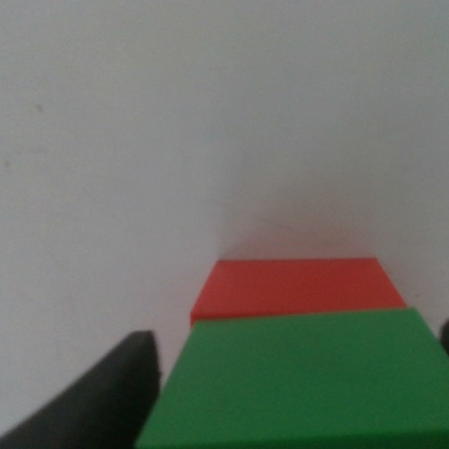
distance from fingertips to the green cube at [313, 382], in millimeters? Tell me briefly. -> Distance from the claw tips to the green cube at [313, 382] is estimated at 28 millimeters.
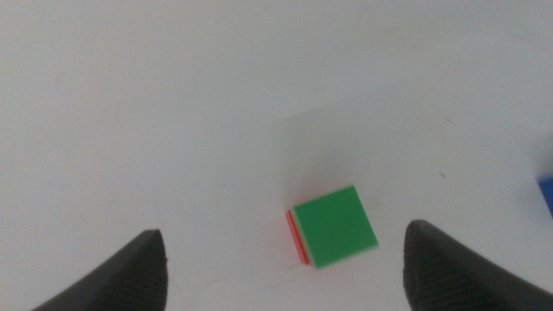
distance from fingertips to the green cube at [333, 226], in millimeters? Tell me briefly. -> Distance from the claw tips to the green cube at [333, 226] is estimated at 159 millimeters.
